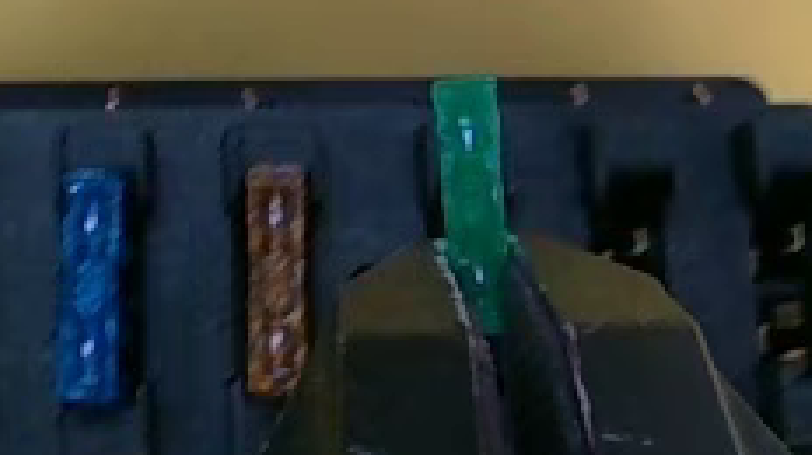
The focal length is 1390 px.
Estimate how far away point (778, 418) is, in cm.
12.5
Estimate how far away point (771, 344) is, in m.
0.131
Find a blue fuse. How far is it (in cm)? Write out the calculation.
Position in the image: (96, 197)
Edges: (88, 404), (94, 169)
Apparent size = sqrt((94 - 88)^2 + (404 - 169)^2) = 235 px
Actual size ≈ 2.0 cm
Depth = focal length * actual size / apparent size = 1390 * 2.0 / 235 = 11.8 cm
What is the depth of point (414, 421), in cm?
6.9
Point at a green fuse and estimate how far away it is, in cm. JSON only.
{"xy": [477, 243], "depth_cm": 10.1}
